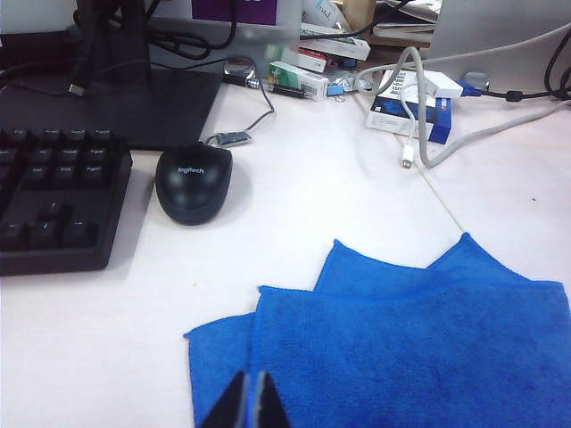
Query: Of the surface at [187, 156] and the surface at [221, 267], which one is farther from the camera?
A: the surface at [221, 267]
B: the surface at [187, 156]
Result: B: the surface at [187, 156]
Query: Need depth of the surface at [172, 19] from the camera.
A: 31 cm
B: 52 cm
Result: B: 52 cm
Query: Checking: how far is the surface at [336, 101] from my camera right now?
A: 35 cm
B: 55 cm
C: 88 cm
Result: B: 55 cm
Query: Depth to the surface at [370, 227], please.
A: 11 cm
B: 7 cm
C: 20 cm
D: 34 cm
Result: D: 34 cm
